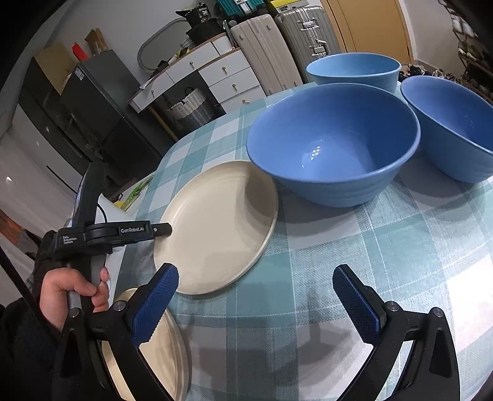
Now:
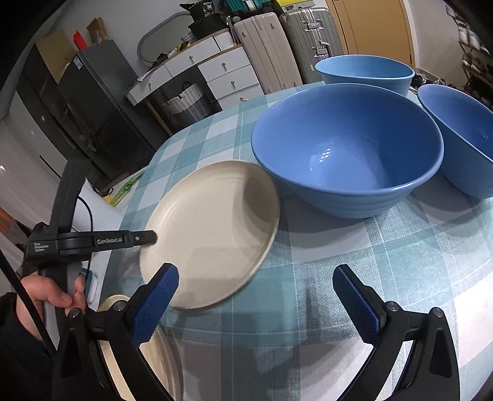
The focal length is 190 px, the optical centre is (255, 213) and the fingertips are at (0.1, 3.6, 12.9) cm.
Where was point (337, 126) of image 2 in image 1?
[327, 124]
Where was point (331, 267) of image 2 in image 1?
[324, 253]
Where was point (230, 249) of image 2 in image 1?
[234, 242]
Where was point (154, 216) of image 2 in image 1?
[165, 217]
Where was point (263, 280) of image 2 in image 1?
[263, 266]
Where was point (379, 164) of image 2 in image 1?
[368, 156]
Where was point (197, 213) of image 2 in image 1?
[203, 211]
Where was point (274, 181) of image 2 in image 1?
[272, 177]
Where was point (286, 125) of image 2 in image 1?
[279, 127]
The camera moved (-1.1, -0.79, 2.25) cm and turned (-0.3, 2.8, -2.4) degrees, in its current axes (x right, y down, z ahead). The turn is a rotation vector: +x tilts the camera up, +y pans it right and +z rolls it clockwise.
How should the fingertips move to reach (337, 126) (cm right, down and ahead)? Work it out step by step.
Match in image 1: (327, 124)
Lens distortion: too large to triangulate
Depth: about 19.1 cm
Right of the camera: about 9.7 cm
Down from the camera: about -10.3 cm
Offset = (right, down, depth) - fingertips = (9.7, -10.3, 19.1) - (0.1, 3.6, 12.9) = (9.6, -13.9, 6.2) cm
Is that point where the fingertips would close? no
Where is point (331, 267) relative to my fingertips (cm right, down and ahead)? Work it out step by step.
Match in image 1: (324, 253)
Lens distortion: too large to triangulate
Depth: about 15.4 cm
Right of the camera: about 6.8 cm
Down from the camera: about 4.8 cm
Offset = (right, down, depth) - fingertips = (6.8, 4.8, 15.4) - (0.1, 3.6, 12.9) = (6.7, 1.2, 2.5) cm
Is that point where the fingertips would close? no
